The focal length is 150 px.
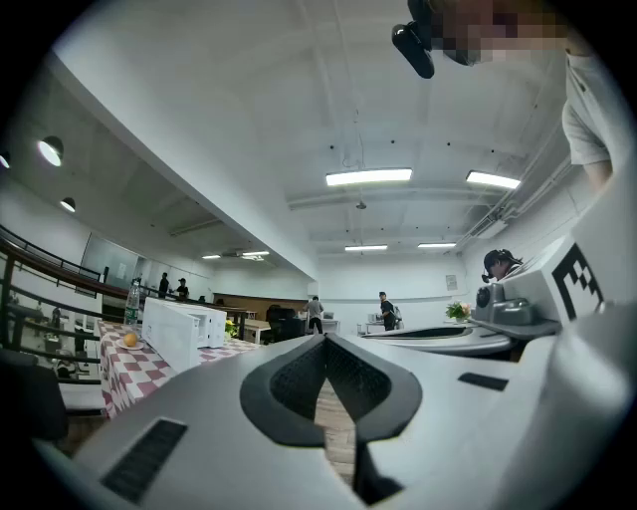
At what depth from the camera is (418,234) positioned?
13.731 feet

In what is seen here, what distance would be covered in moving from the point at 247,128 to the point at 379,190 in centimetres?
270.0

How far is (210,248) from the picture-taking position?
520.8 cm

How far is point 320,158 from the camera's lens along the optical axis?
245.4cm

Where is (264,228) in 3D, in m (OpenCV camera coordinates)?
(-1.011, -0.553, 2.584)

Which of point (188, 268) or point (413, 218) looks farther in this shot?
point (188, 268)

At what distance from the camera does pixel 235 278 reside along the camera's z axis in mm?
5814

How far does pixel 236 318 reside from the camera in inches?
79.29

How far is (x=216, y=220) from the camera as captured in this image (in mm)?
3774

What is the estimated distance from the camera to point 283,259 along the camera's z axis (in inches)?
133.33

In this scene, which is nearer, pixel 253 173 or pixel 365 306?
pixel 253 173

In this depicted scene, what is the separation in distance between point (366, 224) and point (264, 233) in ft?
9.43

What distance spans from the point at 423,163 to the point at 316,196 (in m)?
2.33

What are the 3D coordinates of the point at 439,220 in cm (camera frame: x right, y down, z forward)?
(344.6, -112.4, 363.0)

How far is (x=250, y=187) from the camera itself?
2.17 m

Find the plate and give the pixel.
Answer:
(120, 343)

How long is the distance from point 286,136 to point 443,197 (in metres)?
3.46

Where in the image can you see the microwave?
[184, 328]
